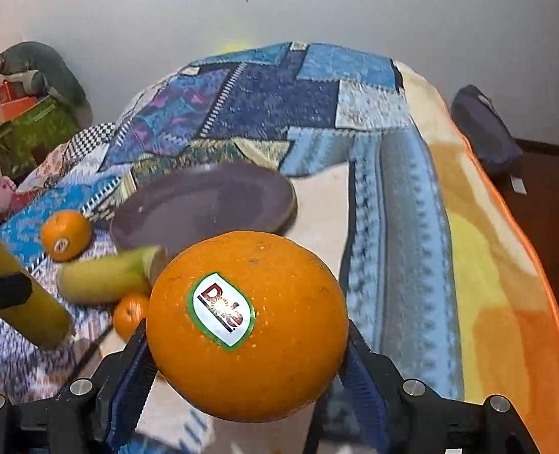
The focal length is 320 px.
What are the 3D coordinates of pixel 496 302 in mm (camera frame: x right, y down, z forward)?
(162, 51, 188)

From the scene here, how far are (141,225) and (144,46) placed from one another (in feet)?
4.550

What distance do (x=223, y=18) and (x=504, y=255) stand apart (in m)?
1.434

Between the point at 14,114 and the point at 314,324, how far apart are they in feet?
5.581

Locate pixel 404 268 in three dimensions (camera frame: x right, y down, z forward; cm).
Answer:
(9.3, 2.9, 22.0)

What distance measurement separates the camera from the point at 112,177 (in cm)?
44.0

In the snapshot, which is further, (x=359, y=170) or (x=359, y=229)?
(x=359, y=170)

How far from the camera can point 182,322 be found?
78mm

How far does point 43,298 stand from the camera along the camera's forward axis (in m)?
0.148

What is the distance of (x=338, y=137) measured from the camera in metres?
0.438

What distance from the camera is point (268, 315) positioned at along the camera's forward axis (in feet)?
0.253

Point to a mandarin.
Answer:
[130, 316]

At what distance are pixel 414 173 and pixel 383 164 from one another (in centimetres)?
3.5

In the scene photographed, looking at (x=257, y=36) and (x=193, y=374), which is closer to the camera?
(x=193, y=374)

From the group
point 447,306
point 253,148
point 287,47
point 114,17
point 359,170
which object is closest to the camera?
point 447,306

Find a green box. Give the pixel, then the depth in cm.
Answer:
(19,129), 107.2 cm

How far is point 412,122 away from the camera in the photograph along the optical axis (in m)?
0.442

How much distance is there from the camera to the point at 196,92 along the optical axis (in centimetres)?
57.7

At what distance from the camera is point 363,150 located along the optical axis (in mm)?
350
